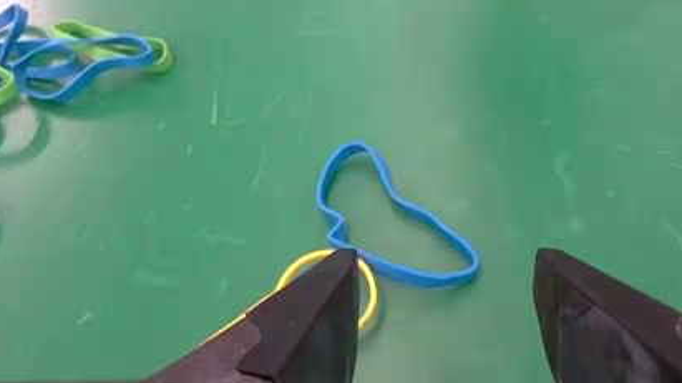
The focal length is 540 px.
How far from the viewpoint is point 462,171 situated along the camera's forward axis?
195mm

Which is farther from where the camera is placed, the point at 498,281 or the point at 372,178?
the point at 372,178

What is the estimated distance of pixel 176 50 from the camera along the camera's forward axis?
0.274 m

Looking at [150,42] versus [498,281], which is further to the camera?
[150,42]

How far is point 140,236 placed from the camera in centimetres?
20.8

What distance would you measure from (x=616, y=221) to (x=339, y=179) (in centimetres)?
9.9

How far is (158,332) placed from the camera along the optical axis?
0.182 metres

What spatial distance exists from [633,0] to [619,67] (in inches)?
1.80

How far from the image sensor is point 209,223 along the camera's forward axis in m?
0.205

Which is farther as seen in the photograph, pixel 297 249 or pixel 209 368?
pixel 297 249

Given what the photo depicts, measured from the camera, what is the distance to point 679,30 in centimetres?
21.4

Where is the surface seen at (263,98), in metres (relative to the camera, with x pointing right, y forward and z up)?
(-0.034, 0.240, 0.041)

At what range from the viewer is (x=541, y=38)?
22.8 cm

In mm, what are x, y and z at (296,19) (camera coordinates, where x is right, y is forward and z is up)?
(-22, 270, 86)

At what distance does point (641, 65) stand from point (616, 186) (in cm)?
6.5

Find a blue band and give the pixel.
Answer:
(389, 218)

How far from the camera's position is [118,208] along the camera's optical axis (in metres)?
0.219

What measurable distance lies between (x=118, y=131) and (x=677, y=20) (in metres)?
0.250
